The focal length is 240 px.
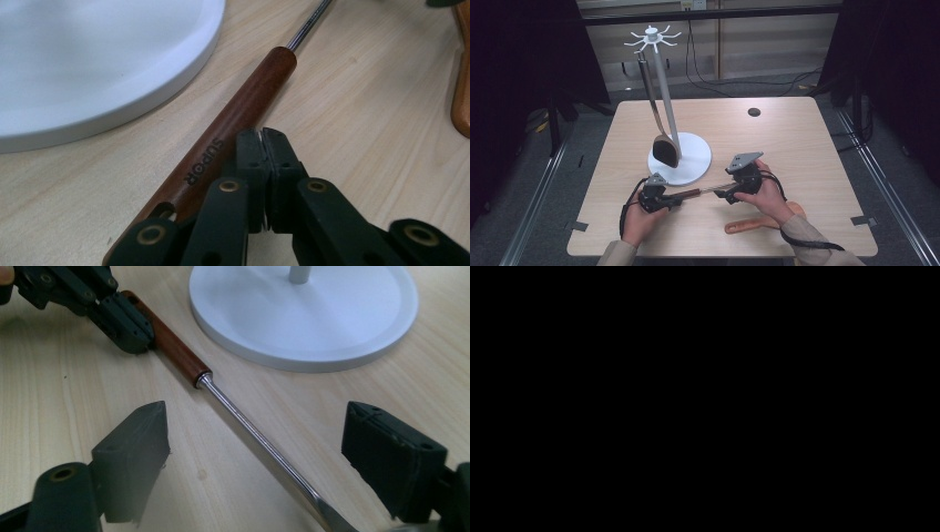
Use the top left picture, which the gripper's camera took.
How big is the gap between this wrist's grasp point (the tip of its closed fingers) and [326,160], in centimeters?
3.8

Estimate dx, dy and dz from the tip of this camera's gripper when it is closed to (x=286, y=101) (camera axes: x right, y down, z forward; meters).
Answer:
(0.018, -0.024, 0.020)

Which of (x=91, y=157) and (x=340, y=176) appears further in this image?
(x=340, y=176)

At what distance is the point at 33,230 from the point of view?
82 millimetres

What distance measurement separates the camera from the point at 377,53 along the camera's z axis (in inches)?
6.73

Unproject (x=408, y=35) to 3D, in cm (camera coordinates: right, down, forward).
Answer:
(14.0, -7.9, 19.1)

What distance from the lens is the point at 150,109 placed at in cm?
11.0

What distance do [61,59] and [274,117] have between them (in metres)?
0.101

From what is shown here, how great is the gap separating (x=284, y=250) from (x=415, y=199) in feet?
0.262

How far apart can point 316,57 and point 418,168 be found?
0.288ft

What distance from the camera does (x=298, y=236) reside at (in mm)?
70

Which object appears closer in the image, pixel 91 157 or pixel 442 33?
pixel 91 157

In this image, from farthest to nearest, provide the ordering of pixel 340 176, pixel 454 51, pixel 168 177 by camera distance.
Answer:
pixel 454 51 → pixel 340 176 → pixel 168 177

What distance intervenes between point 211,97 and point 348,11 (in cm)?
14.2

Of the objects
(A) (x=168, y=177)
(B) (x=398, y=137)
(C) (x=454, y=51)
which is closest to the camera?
(A) (x=168, y=177)

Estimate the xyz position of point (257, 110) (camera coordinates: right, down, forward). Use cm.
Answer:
(1.0, -1.0, 10.5)

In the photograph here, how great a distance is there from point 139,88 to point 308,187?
8.0 centimetres

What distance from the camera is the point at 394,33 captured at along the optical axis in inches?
7.38

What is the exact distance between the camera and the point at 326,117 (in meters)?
0.134

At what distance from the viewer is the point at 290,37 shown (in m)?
0.157

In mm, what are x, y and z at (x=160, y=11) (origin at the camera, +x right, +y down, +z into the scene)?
(-39, -64, 127)

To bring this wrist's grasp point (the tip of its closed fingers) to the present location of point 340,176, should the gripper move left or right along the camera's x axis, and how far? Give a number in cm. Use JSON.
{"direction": "right", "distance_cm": 4.3}

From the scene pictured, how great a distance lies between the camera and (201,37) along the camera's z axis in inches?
4.90

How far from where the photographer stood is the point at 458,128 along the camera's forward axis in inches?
6.06

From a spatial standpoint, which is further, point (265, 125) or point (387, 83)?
point (387, 83)

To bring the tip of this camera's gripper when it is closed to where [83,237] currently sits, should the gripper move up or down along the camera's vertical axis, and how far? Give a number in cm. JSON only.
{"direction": "down", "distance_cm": 3.1}

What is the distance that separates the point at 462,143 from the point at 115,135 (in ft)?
0.662
